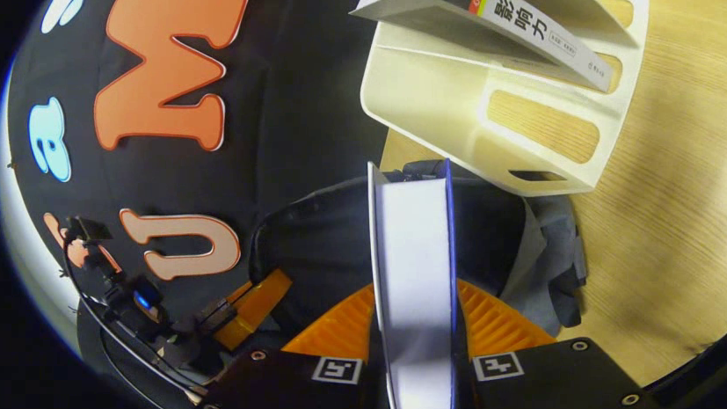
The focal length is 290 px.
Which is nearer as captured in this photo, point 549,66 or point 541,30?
point 541,30

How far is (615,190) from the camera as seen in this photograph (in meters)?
0.209

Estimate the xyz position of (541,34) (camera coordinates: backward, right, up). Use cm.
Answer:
(-13.4, 12.2, 13.3)

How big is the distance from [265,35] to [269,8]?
0.063 m

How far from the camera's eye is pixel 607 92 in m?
0.187

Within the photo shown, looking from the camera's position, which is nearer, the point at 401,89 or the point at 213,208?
the point at 401,89

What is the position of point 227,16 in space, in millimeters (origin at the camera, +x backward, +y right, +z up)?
(-353, -266, 360)

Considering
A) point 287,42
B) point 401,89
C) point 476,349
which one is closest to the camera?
point 476,349

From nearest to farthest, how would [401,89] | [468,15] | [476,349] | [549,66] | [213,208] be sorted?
[476,349]
[468,15]
[549,66]
[401,89]
[213,208]

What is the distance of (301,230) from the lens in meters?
0.309

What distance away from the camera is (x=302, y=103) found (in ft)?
1.830

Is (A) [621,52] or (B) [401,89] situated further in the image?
(B) [401,89]

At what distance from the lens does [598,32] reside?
0.517 feet

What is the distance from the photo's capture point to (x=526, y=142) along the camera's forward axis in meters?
0.305

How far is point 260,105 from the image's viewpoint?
523 mm

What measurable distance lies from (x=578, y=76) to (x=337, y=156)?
0.553 metres

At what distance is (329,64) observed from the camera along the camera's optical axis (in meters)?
0.522

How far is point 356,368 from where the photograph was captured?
0.242 feet

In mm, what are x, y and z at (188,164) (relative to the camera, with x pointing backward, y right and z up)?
(-534, -392, 84)

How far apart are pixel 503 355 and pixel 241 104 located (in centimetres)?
59.0

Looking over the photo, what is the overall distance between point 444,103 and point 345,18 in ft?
1.095

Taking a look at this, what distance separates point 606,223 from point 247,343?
0.424 m

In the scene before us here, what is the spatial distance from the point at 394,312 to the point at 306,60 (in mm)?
550
